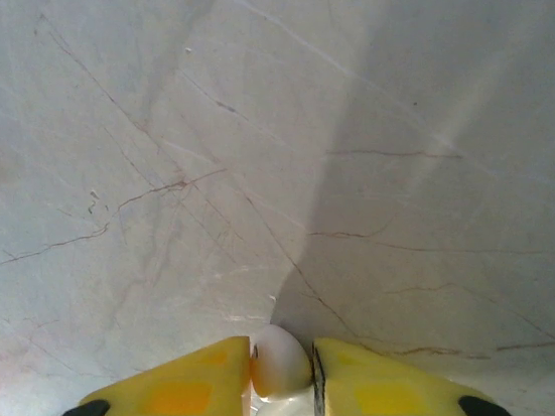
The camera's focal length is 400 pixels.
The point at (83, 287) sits one hundred thirty-three millimetres from the camera.
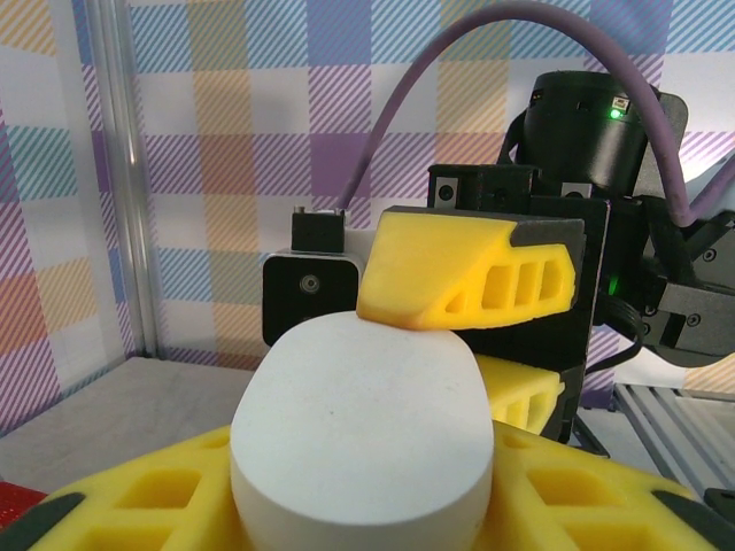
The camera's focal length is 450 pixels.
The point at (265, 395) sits seventy millimetres from the camera.
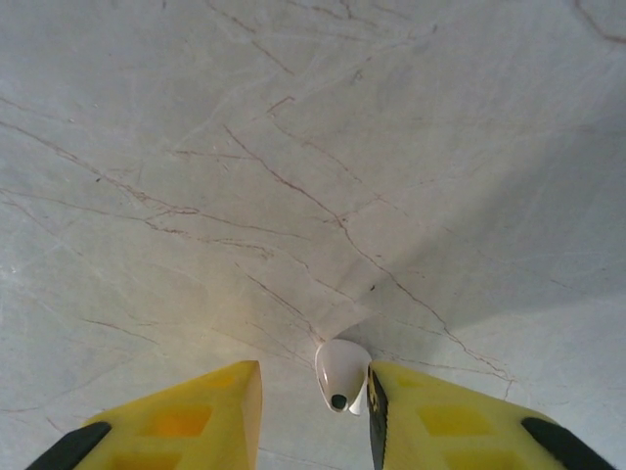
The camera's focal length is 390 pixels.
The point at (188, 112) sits sixty-five millimetres from the camera.
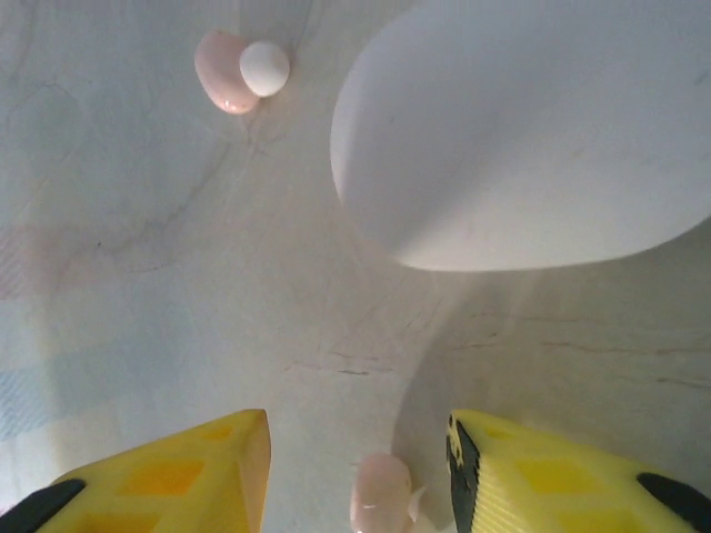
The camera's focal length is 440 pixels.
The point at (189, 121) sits one hundred forty-three millimetres from the camera.
